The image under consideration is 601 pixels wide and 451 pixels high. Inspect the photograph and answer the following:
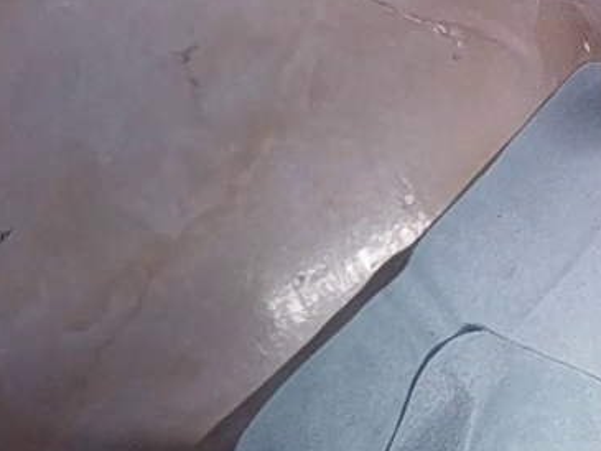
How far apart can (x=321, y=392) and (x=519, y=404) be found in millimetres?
45

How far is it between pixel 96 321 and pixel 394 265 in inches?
1.99

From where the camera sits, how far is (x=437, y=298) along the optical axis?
104mm

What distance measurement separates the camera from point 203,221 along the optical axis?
0.089m

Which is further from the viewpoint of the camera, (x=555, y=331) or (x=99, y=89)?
(x=555, y=331)

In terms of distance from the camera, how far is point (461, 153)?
0.332 ft

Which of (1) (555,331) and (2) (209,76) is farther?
(1) (555,331)

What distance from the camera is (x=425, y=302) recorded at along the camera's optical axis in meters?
0.103

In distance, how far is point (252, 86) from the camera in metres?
0.088

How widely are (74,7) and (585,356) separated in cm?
12.2

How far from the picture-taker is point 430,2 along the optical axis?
9.5cm

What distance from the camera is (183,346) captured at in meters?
0.091

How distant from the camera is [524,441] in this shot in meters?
0.114

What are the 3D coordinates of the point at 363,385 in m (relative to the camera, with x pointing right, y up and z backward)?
(0.012, -0.029, -0.102)

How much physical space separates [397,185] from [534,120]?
0.106ft

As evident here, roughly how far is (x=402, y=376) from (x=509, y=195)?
3.9 cm

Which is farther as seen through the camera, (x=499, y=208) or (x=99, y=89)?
(x=499, y=208)

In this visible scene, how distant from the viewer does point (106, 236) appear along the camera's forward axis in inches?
3.33

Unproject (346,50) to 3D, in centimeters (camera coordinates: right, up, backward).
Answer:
(0.8, 2.8, -9.2)

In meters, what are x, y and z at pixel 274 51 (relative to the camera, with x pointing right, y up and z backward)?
(-0.004, 0.027, -0.088)
